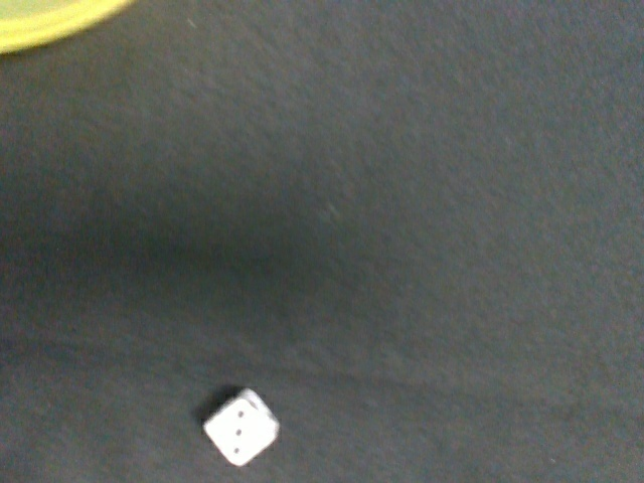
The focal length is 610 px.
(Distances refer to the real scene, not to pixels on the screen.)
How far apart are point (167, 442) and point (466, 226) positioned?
125mm

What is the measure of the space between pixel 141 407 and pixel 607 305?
0.528ft

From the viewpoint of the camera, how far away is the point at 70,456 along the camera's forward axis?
8.28 inches

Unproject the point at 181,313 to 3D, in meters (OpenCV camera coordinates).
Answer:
(-0.048, 0.024, 0.210)

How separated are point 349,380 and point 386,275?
0.038 m

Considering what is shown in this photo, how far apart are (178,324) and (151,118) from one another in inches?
2.81

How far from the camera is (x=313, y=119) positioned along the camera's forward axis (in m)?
0.209

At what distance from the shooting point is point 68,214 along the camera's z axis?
21.1 cm

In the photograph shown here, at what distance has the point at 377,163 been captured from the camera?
0.209 m

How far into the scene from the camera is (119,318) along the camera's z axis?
21.0cm

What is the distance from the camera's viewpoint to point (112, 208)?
21.1 cm

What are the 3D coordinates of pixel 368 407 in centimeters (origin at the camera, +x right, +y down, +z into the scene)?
(1.5, 5.6, 20.9)

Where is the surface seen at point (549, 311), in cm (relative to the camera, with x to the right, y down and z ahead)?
(7.6, 2.3, 20.8)

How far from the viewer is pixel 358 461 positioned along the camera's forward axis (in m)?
0.209

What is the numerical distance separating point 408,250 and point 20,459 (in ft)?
0.494

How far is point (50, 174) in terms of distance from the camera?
0.211 meters

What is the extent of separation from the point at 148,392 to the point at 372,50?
0.139 metres

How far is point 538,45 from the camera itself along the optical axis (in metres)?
0.208
